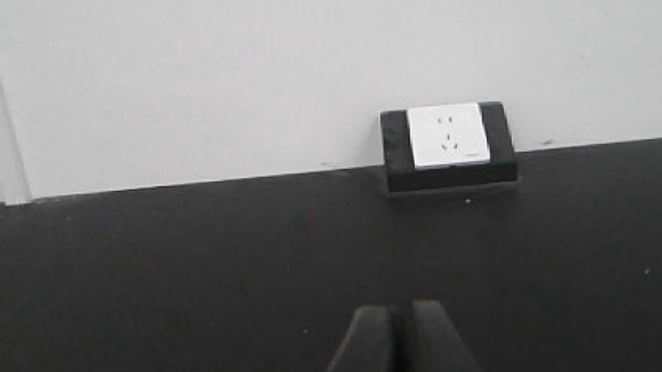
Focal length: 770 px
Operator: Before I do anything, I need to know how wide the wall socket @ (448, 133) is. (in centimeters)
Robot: 8.6 cm.
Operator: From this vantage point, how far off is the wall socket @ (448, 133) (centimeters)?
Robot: 87.3 cm.
